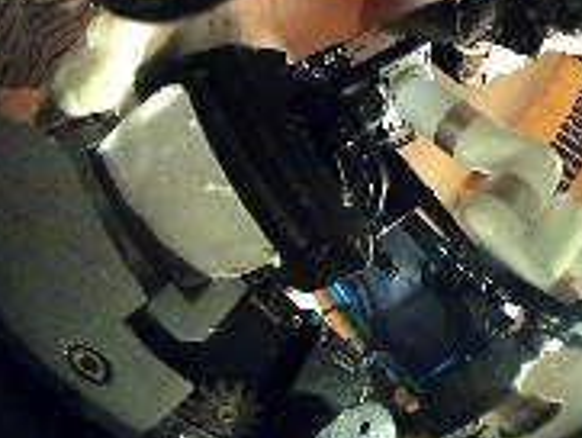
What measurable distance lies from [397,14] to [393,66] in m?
0.14

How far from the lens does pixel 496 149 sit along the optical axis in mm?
274

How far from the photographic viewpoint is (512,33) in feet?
0.43

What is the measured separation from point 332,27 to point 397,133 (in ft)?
1.10

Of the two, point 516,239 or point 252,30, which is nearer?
point 252,30

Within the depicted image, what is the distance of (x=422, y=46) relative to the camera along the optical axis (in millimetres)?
316

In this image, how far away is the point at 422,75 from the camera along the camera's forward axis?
354 mm

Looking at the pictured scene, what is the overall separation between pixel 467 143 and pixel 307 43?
27.9 cm

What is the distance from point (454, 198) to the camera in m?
4.31

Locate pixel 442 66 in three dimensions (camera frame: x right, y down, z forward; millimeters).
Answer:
(645, -568, 764)

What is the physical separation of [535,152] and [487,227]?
0.398 feet

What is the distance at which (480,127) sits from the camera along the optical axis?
0.931ft

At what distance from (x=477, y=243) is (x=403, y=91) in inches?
10.97

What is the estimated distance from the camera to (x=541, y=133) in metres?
2.98

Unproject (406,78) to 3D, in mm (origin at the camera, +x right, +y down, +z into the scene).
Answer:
(207, -228, 354)

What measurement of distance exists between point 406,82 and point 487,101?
289.1 cm

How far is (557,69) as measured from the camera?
98.18 inches

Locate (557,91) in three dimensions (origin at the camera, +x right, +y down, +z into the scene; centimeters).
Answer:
(509.7, -147.0, 262.7)

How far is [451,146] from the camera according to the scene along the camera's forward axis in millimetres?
327
